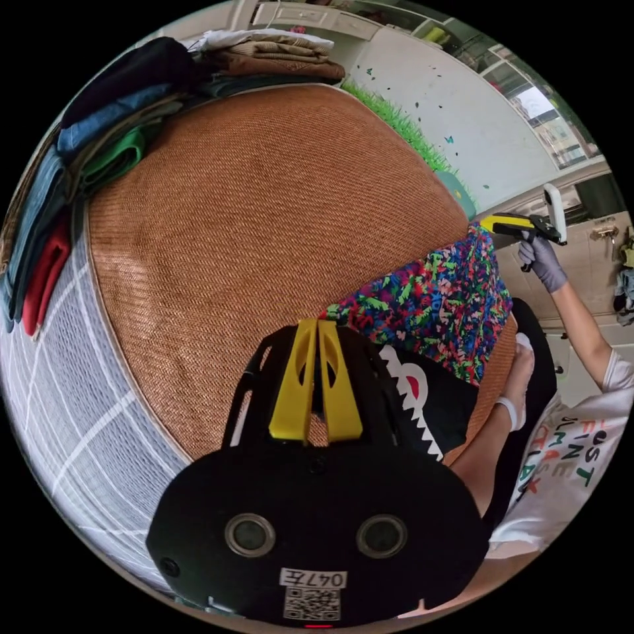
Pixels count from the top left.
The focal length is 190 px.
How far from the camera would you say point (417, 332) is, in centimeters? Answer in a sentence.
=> From where the picture was taken, point (417, 332) is about 35.3 cm away.
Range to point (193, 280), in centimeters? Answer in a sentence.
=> Relative to the camera, point (193, 280) sits at a depth of 27.3 cm.
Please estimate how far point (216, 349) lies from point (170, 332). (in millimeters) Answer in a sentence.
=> The estimated distance from point (170, 332) to point (216, 349) is 91 mm.
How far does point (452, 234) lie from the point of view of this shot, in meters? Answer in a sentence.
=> From the viewpoint of this photo, point (452, 234) is 0.431 m away.
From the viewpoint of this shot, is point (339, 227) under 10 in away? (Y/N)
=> N
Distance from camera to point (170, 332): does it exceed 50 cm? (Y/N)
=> N
